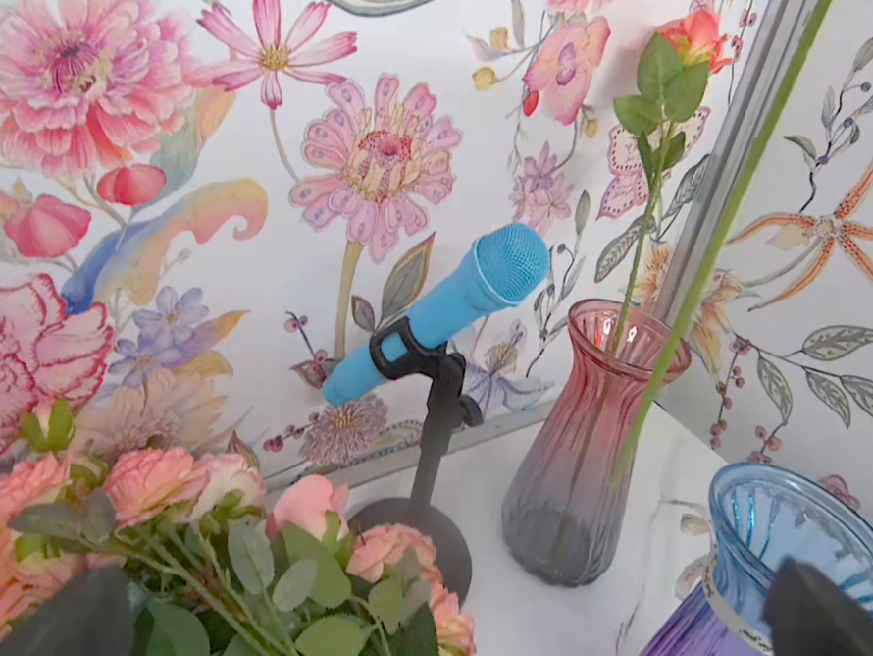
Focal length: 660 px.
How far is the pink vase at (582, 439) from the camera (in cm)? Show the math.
Real size ~ 22.1 cm
Edges: (544, 579), (619, 309)
Apparent size = sqrt((619 - 544)**2 + (579 - 309)**2) = 280 px
Distance = focal length * real size / apparent size = 660 * 22.1 / 280 = 52.1 cm
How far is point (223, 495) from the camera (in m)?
0.452
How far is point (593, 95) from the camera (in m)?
0.638
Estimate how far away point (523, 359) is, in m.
0.754
